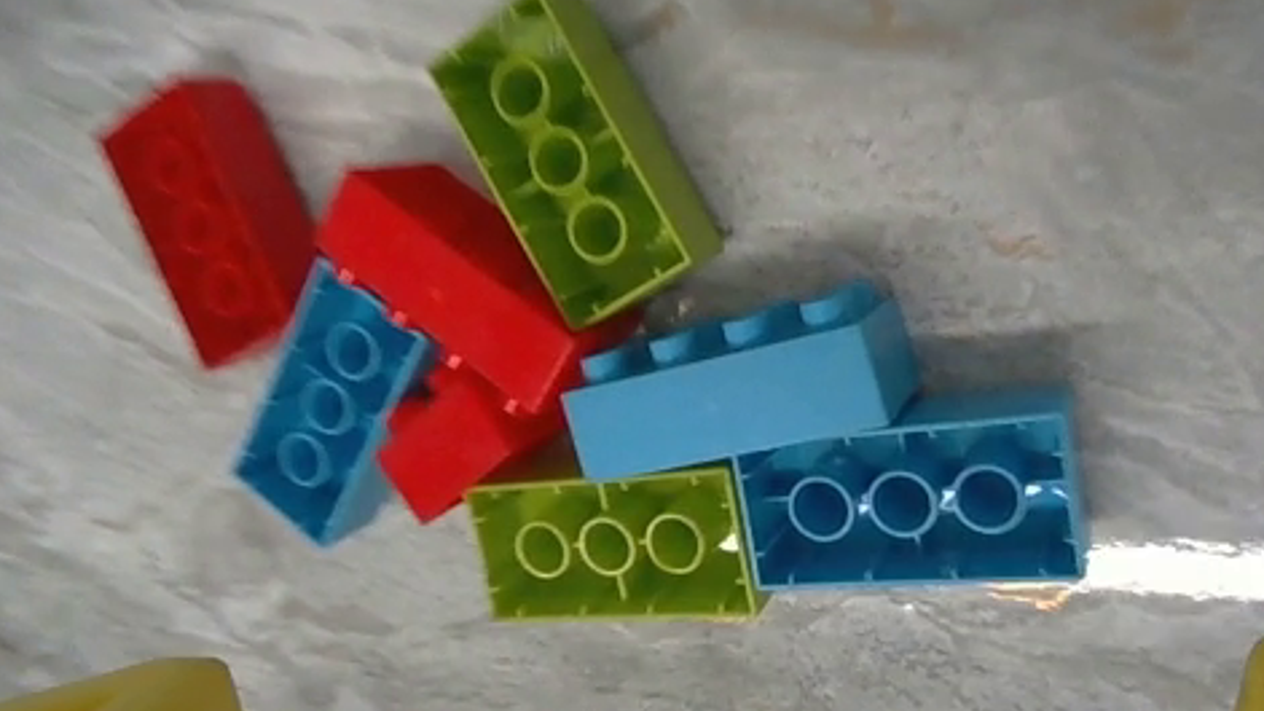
For my lab report, what is the width of the lime green lego seen at (591, 181)? Measure in mm. -> Something like 36 millimetres.
If you measured from the camera, would the light blue brick seen at (344, 368) or the light blue lego seen at (817, 368) be closer? -> The light blue lego.
How wide does the hand have to open to take the light blue lego seen at (817, 368)? Measure in mm. -> Probably around 24 millimetres.
Whats the length of the light blue lego seen at (817, 368)
Measure in mm. -> That's around 68 millimetres.
